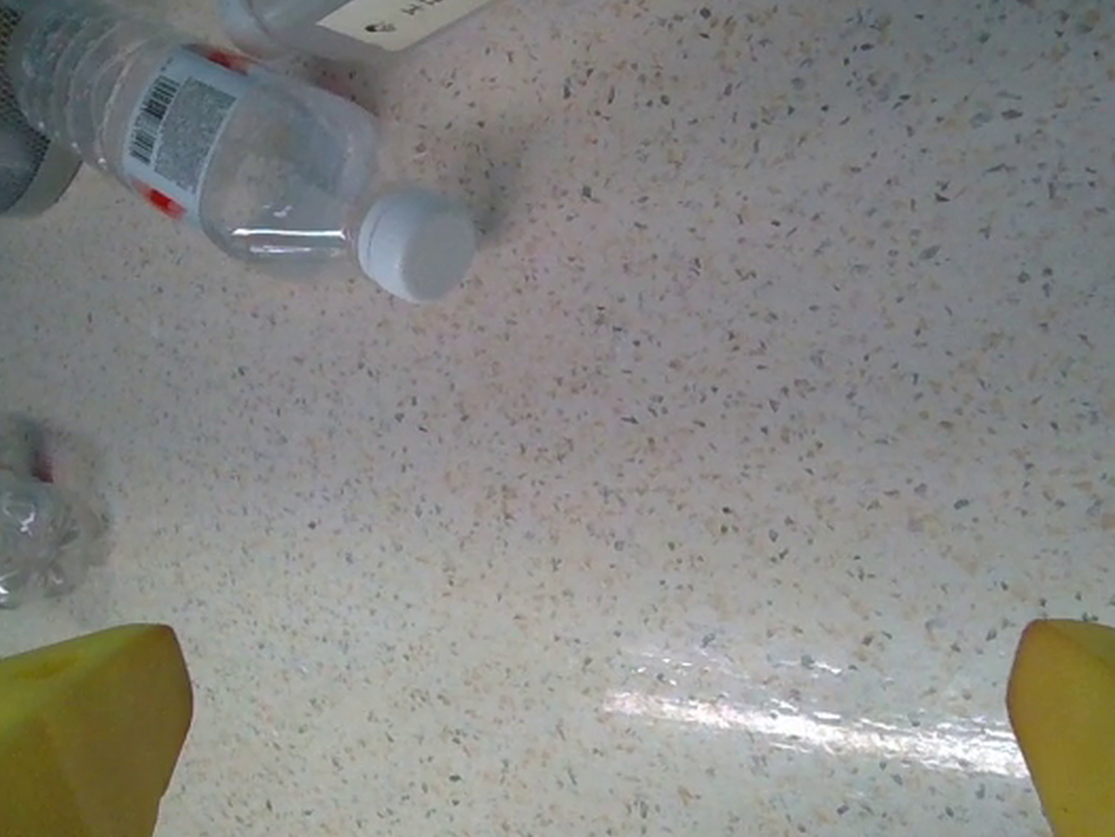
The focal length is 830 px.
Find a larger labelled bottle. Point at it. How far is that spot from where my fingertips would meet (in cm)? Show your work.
Where the fingertips would meet: at (596, 666), depth ~ 9.3 cm
Larger labelled bottle: at (238, 149), depth ~ 24.5 cm
Ahead = object depth - fingertip depth = 24.5 - 9.3 = 15.2 cm
Right of the fingertips ~ -10.4 cm
Down from the fingertips ~ -9.7 cm
Distance = sqrt(ahead**2 + right**2 + down**2) = sqrt(15.2**2 + (-10.4)**2 + (-9.7)**2) = 20.8 cm
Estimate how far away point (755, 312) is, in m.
0.218
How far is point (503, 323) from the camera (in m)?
0.267
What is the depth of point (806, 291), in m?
0.210
